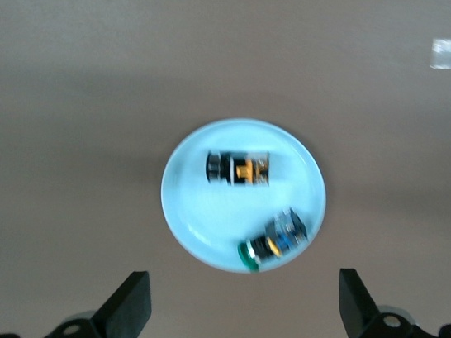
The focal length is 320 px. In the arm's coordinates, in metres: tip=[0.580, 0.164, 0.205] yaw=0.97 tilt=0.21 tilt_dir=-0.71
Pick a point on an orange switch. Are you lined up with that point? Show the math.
Orange switch: at (238, 169)
Where the gripper would land: (261, 161)
Error right in the picture ≈ -0.024 m
Error up in the picture ≈ -0.004 m
Picture right, in the arm's axes = (cos(yaw), sin(yaw)) = (cos(0.97), sin(0.97)) = (0.565, 0.825)
Picture up, in the arm's axes = (-sin(yaw), cos(yaw)) = (-0.825, 0.565)
Move = error right × picture right + error up × picture up = -0.024 × (0.565, 0.825) + (-0.004) × (-0.825, 0.565) = (-0.010, -0.022) m
New position = tip + move = (0.580, 0.164) + (-0.010, -0.022) = (0.570, 0.142) m
Distance to move = √((-0.010)² + (-0.022)²) = 0.024 m
Lined up (within 0.02 m)? 0.024 ≥ 0.02, so no
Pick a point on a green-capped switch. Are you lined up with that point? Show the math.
Green-capped switch: at (272, 242)
Where the gripper would land: (261, 161)
Error right in the picture ≈ 0.012 m
Error up in the picture ≈ -0.091 m
Picture right, in the arm's axes = (cos(yaw), sin(yaw)) = (cos(0.97), sin(0.97)) = (0.565, 0.825)
Picture up, in the arm's axes = (-sin(yaw), cos(yaw)) = (-0.825, 0.565)
Move = error right × picture right + error up × picture up = 0.012 × (0.565, 0.825) + (-0.091) × (-0.825, 0.565) = (0.082, -0.042) m
New position = tip + move = (0.580, 0.164) + (0.082, -0.042) = (0.662, 0.122) m
Distance to move = √(0.082² + (-0.042)²) = 0.092 m
Lined up (within 0.02 m)? 0.092 ≥ 0.02, so no
